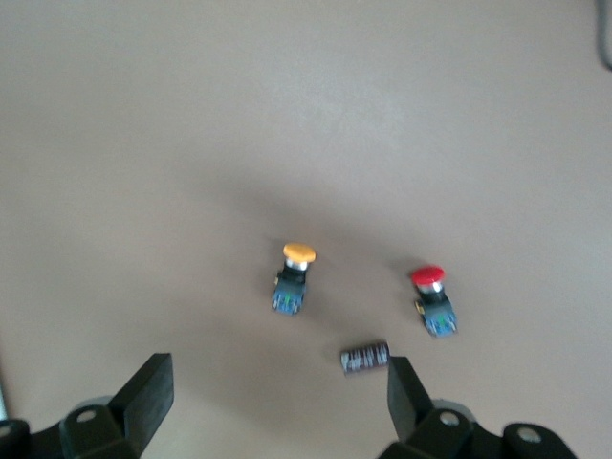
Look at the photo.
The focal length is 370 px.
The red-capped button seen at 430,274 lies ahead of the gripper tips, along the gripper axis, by 26.5 cm.
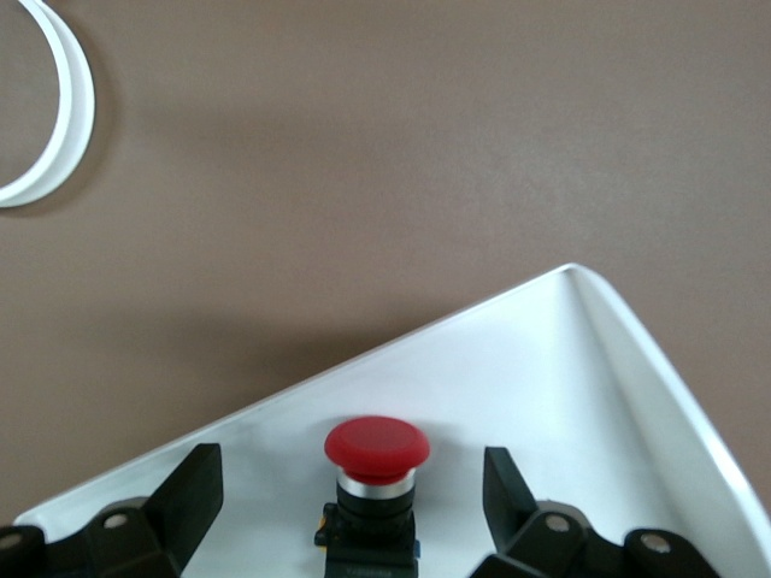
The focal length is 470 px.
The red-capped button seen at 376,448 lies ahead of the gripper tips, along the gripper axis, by 0.6 cm.
